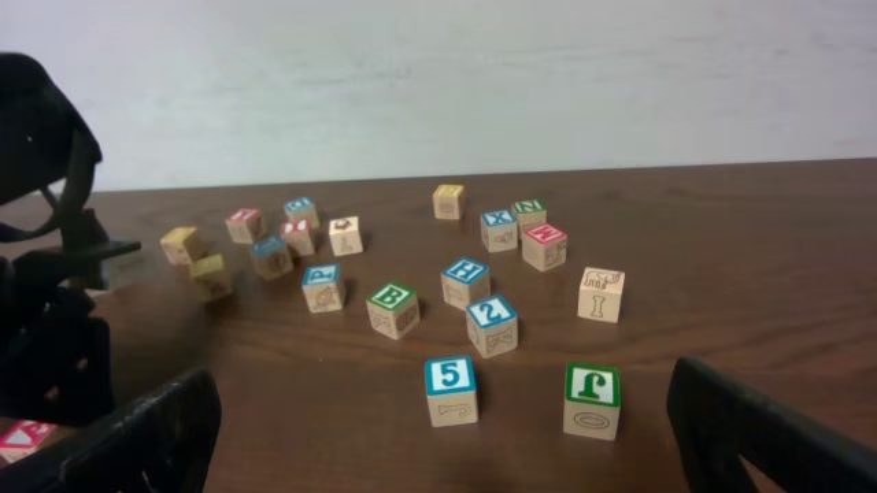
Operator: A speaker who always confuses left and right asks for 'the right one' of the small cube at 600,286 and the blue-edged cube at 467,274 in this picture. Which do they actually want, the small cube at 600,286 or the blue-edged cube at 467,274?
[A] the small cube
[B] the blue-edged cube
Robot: B
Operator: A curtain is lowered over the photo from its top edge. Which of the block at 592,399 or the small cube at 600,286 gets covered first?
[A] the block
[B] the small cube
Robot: B
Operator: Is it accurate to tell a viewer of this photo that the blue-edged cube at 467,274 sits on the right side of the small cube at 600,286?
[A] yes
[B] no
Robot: B
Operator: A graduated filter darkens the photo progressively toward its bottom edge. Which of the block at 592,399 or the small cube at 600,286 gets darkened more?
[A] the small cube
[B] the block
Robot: B
